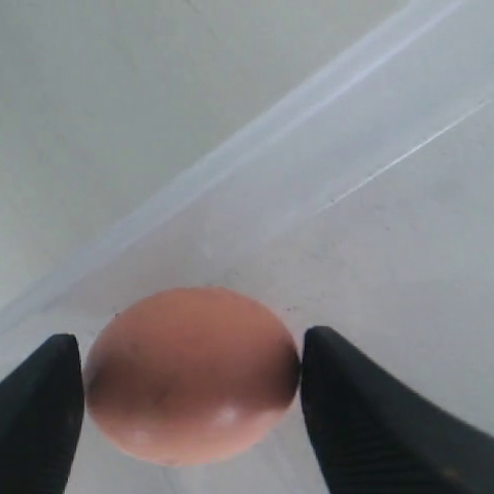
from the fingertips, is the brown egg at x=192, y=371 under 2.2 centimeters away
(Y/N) Y.
